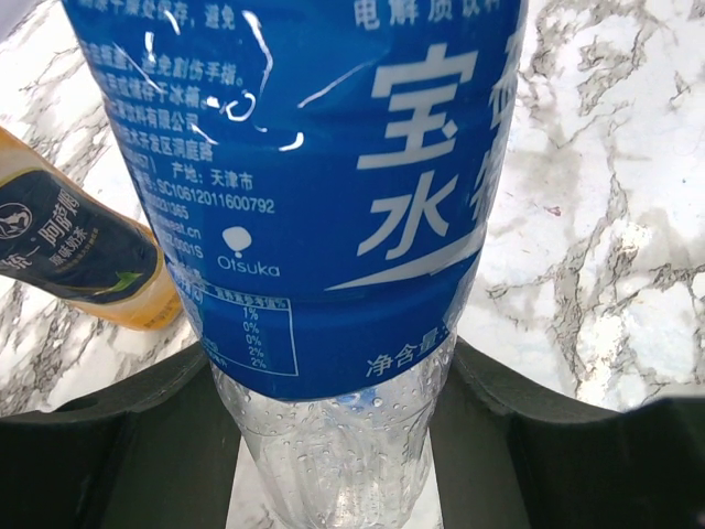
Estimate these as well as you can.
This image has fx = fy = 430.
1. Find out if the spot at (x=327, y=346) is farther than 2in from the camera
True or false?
true
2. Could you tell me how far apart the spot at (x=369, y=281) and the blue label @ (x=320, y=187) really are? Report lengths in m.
approx. 0.016m
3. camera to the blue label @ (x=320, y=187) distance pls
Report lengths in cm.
approx. 5.2cm
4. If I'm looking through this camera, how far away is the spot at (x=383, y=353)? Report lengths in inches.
approx. 2.8in
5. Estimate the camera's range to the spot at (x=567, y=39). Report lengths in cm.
approx. 33.2cm
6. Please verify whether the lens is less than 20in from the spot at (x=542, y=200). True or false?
true
